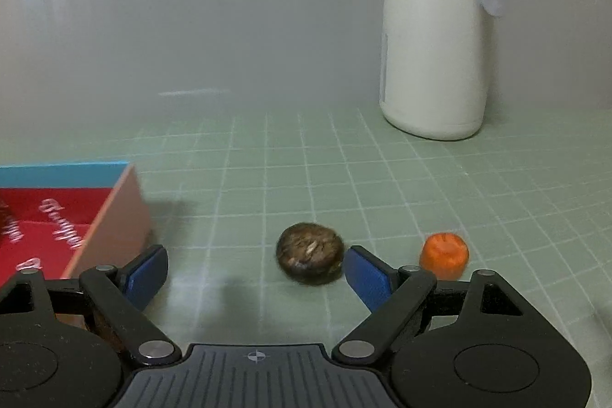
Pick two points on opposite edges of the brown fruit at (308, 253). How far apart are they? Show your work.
Real span ≈ 3.7 cm
Edge pixels: (304, 284), (314, 222)
Apparent span = √((314 − 304)² + (284 − 222)²) = 63 px
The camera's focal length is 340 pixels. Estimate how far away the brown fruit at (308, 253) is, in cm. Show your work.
Depth = focal length × real span ÷ apparent span = 340 × 3.7 ÷ 63 = 20.0 cm
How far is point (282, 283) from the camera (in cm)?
19.9
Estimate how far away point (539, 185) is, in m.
0.242
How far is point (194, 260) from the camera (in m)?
0.222
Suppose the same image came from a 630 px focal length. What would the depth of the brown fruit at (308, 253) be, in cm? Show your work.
Depth = focal length × real span ÷ apparent span = 630 × 3.7 ÷ 63 = 37.0 cm
